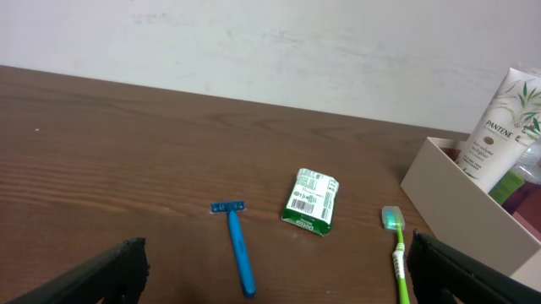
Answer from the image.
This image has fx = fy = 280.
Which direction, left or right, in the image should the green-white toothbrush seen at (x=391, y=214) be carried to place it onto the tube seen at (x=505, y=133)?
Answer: right
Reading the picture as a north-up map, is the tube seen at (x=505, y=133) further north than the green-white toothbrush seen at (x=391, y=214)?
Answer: yes
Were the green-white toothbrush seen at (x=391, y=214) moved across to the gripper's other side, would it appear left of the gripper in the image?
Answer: yes
